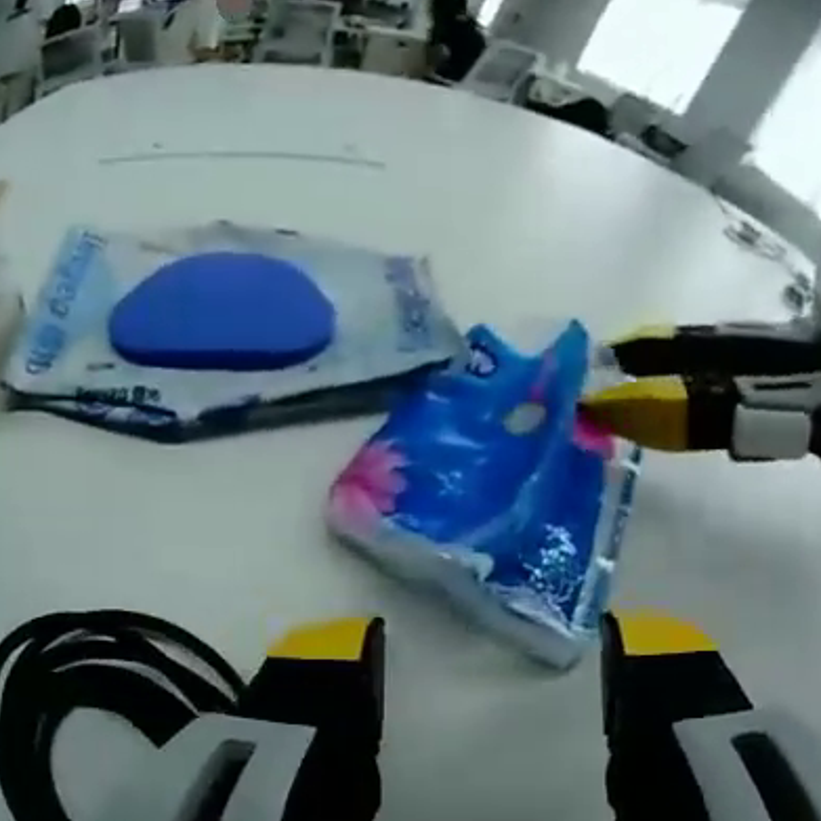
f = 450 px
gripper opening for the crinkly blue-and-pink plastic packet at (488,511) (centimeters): 10.9
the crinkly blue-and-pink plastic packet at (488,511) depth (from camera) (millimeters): 147
